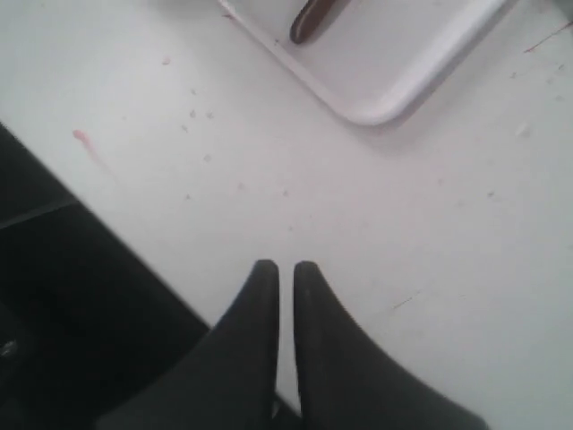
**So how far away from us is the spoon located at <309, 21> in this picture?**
About 323 millimetres

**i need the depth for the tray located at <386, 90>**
About 331 millimetres

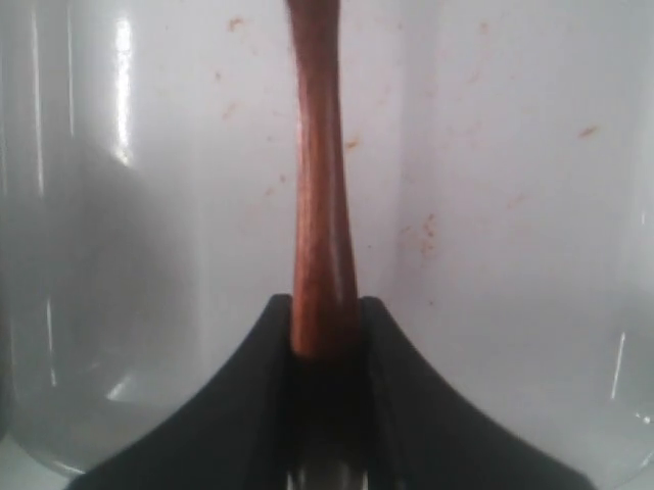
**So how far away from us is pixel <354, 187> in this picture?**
About 159 millimetres

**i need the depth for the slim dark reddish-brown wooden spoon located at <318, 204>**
About 100 millimetres

